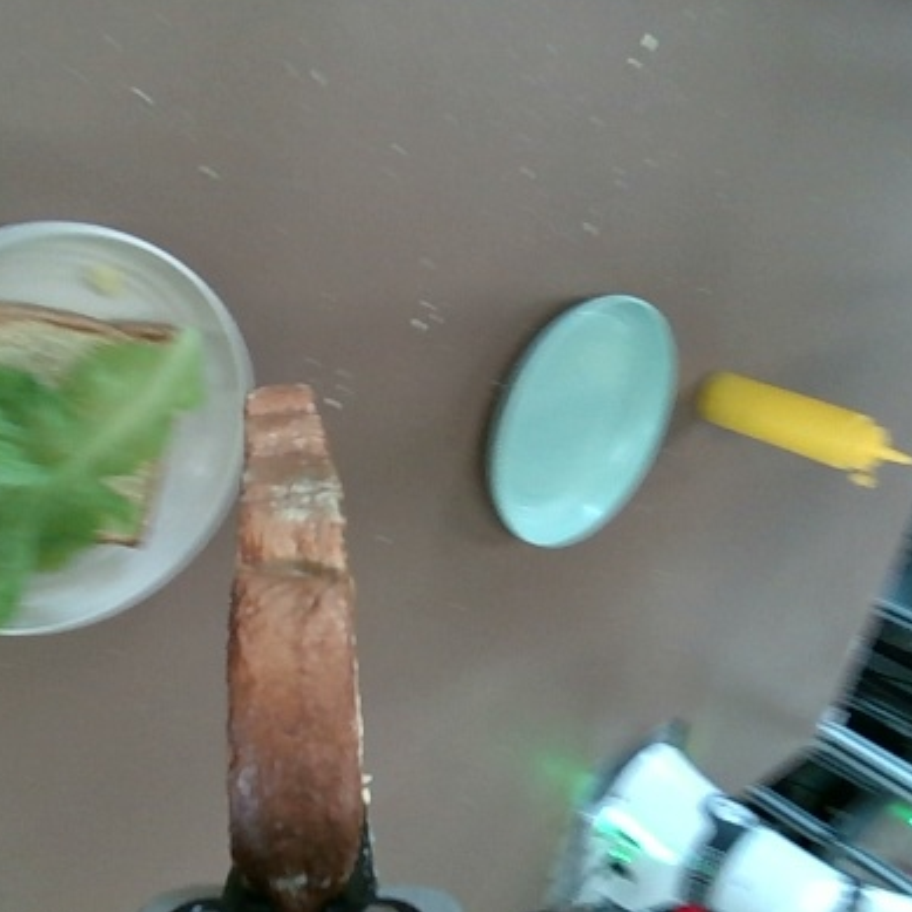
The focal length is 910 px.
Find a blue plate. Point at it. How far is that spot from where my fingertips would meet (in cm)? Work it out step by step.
Where the fingertips would meet: pixel (309, 848), depth ≈ 16.4 cm
Blue plate: pixel (580, 425), depth ≈ 70.5 cm
Forward = object depth - fingertip depth = 70.5 - 16.4 = 54.1 cm
Right of the fingertips ≈ 17.6 cm
Down from the fingertips ≈ -12.4 cm
Straight-line distance = √(forward² + right² + down²) = √(54.1² + 17.6² + (-12.4)²) = 58.2 cm
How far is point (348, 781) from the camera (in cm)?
12.9
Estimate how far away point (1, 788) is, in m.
0.501
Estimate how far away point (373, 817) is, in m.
0.750
